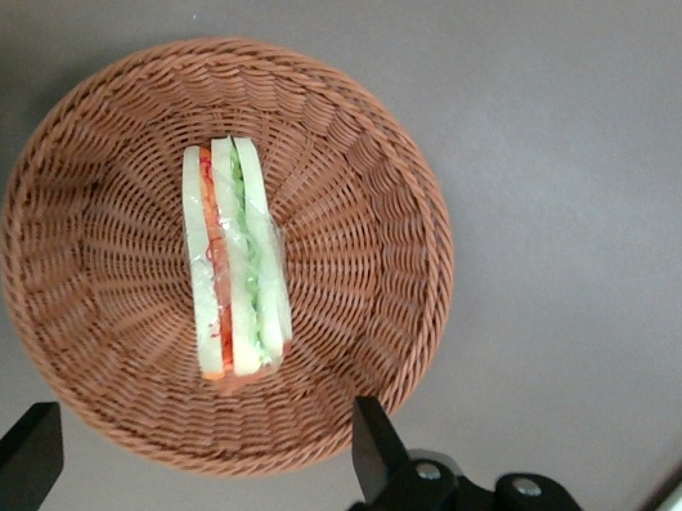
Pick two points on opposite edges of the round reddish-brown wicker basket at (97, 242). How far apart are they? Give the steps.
Real size ≈ 29.0 cm
Edge pixels: (49, 384), (402, 127)
Size in the image = √((402 − 49)² + (384 − 127)²) = 437 px
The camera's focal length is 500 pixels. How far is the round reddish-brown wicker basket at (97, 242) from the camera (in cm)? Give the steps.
Distance = focal length × real size / size in the image = 500 × 29.0 / 437 = 33.2 cm
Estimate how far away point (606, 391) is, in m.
0.38
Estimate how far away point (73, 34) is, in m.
0.34
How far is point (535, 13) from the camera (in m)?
0.32
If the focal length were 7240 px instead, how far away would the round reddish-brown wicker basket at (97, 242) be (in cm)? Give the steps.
Distance = focal length × real size / size in the image = 7240 × 29.0 / 437 = 480.5 cm
